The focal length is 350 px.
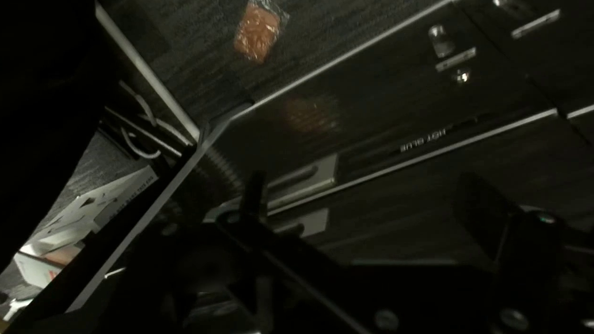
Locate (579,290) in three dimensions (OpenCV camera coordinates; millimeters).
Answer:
(92, 40, 113)

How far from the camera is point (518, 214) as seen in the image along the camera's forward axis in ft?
0.396

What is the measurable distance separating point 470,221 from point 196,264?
11.2 centimetres

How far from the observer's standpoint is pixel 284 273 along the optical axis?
8.6 centimetres

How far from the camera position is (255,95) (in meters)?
1.052

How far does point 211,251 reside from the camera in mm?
112

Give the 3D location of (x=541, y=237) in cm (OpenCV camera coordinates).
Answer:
(7.0, 2.0, 10.0)

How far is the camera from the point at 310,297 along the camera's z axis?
0.258 feet

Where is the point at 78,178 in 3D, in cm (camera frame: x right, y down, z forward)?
(-86.8, 4.7, 139.0)

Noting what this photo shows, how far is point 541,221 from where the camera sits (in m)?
0.114

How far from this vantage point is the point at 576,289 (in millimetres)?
114

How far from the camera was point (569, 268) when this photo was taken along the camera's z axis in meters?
0.112

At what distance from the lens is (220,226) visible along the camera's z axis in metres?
0.111
